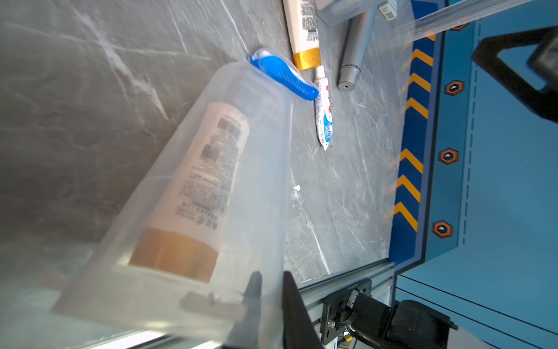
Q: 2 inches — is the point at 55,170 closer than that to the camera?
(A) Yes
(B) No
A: B
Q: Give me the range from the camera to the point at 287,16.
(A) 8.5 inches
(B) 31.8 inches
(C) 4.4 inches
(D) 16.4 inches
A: A
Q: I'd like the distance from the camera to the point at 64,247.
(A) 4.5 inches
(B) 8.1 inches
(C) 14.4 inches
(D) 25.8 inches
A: A
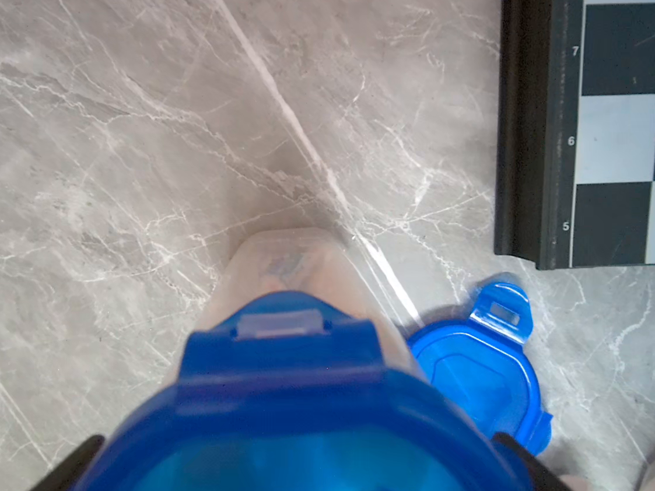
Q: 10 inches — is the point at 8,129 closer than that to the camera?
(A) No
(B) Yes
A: B
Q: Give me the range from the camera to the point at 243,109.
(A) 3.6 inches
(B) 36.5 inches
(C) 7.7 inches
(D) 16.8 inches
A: C
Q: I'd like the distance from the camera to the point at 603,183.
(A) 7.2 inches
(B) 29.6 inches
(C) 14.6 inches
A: A
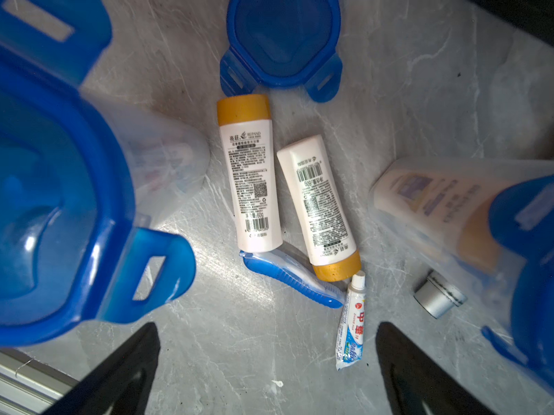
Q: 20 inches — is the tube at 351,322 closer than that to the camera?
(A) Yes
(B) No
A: A
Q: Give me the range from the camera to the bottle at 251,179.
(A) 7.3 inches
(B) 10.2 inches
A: A
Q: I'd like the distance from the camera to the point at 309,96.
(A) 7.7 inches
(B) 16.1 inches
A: A
